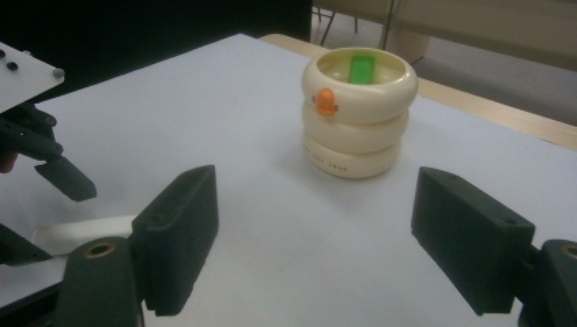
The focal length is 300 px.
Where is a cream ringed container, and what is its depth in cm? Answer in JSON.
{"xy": [358, 113], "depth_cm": 23.9}
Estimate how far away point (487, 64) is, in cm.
203.2
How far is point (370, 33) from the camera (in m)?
2.437
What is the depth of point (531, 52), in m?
1.295
